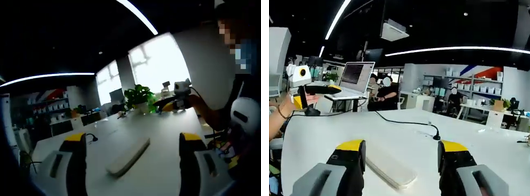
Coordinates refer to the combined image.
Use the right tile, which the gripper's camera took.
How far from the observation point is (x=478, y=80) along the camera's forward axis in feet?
12.97

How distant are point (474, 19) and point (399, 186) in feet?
10.96

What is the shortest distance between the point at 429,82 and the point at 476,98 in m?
2.40

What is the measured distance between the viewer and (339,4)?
1.79m

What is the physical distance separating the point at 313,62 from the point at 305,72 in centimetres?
422.9

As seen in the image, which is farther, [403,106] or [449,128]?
[403,106]

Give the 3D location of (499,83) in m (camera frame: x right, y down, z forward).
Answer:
(4.080, -0.482, 3.252)

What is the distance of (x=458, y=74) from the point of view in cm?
472.0

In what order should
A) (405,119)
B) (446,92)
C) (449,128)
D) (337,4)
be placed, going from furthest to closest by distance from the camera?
(446,92) → (337,4) → (405,119) → (449,128)

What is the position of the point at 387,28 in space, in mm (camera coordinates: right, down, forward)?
(-351, -1941, 2723)

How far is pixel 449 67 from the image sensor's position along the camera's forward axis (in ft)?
16.46

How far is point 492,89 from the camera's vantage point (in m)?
3.43

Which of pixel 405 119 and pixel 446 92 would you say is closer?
pixel 405 119

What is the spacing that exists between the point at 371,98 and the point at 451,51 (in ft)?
13.02

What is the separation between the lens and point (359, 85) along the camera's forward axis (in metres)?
0.76

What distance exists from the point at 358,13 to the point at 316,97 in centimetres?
77.9

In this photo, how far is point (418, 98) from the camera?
12.035 feet

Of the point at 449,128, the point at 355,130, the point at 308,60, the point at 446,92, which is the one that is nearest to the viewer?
the point at 355,130

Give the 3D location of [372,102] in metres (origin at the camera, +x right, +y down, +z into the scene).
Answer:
(-0.621, 0.100, 2.498)

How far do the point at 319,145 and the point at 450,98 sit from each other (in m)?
4.52

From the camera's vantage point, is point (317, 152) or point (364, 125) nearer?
point (317, 152)

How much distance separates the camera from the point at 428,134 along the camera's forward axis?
0.55 m

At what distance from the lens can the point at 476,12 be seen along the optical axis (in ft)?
5.19
